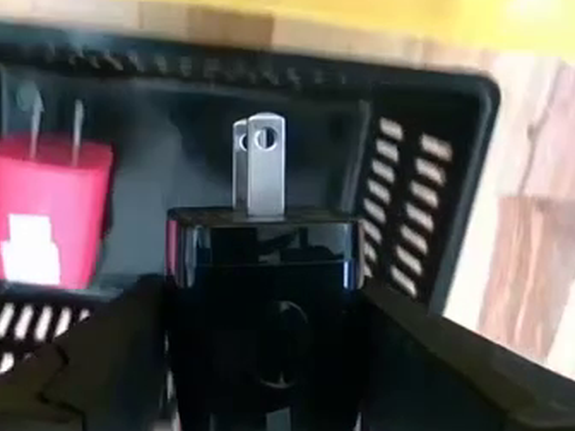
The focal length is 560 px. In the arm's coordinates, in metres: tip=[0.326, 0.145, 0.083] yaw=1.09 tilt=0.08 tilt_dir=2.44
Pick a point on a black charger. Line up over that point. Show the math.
Black charger: at (267, 348)
Spot straight below the gripper: (260, 301)
Gap right in the image ≈ -0.001 m
Gap up in the image ≈ 0.003 m
Image right, in the arm's axes = (cos(yaw), sin(yaw)) = (cos(1.09), sin(1.09)) = (0.462, 0.887)
Image up, in the arm's axes = (-sin(yaw), cos(yaw)) = (-0.887, 0.462)
Move = gap right × image right + gap up × image up = -0.001 × (0.462, 0.887) + 0.003 × (-0.887, 0.462) = (-0.003, 0.000) m
New position = tip + move = (0.326, 0.145) + (-0.003, 0.000) = (0.323, 0.145) m
Distance to move = √((-0.003)² + 0.000²) = 0.003 m
Already lined up (within 0.02 m)? 0.003 < 0.02, so yes
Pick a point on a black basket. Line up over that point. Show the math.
Black basket: at (389, 125)
Spot straight below the gripper: (260, 301)
Gap right in the image ≈ 0.049 m
Gap up in the image ≈ 0.025 m
Image right, in the arm's axes = (cos(yaw), sin(yaw)) = (cos(1.09), sin(1.09)) = (0.462, 0.887)
Image up, in the arm's axes = (-sin(yaw), cos(yaw)) = (-0.887, 0.462)
Move = gap right × image right + gap up × image up = 0.049 × (0.462, 0.887) + 0.025 × (-0.887, 0.462) = (0.000, 0.055) m
New position = tip + move = (0.326, 0.145) + (0.000, 0.055) = (0.326, 0.200) m
Distance to move = √(0.000² + 0.055²) = 0.055 m
Already lined up (within 0.02 m)? 0.055 ≥ 0.02, so no
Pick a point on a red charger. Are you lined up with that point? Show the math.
Red charger: at (47, 168)
Spot straight below the gripper: (260, 301)
Gap right in the image ≈ -0.056 m
Gap up in the image ≈ 0.016 m
Image right, in the arm's axes = (cos(yaw), sin(yaw)) = (cos(1.09), sin(1.09)) = (0.462, 0.887)
Image up, in the arm's axes = (-sin(yaw), cos(yaw)) = (-0.887, 0.462)
Move = gap right × image right + gap up × image up = -0.056 × (0.462, 0.887) + 0.016 × (-0.887, 0.462) = (-0.040, -0.042) m
New position = tip + move = (0.326, 0.145) + (-0.040, -0.042) = (0.286, 0.103) m
Distance to move = √((-0.040)² + (-0.042)²) = 0.058 m
Lined up (within 0.02 m)? 0.058 ≥ 0.02, so no
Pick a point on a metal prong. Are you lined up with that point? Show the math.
Metal prong: at (264, 123)
Spot straight below the gripper: (260, 301)
Gap right in the image ≈ -0.001 m
Gap up in the image ≈ 0.036 m
Image right, in the arm's axes = (cos(yaw), sin(yaw)) = (cos(1.09), sin(1.09)) = (0.462, 0.887)
Image up, in the arm's axes = (-sin(yaw), cos(yaw)) = (-0.887, 0.462)
Move = gap right × image right + gap up × image up = -0.001 × (0.462, 0.887) + 0.036 × (-0.887, 0.462) = (-0.032, 0.016) m
New position = tip + move = (0.326, 0.145) + (-0.032, 0.016) = (0.294, 0.161) m
Distance to move = √((-0.032)² + 0.016²) = 0.036 m
Lined up (within 0.02 m)? 0.036 ≥ 0.02, so no
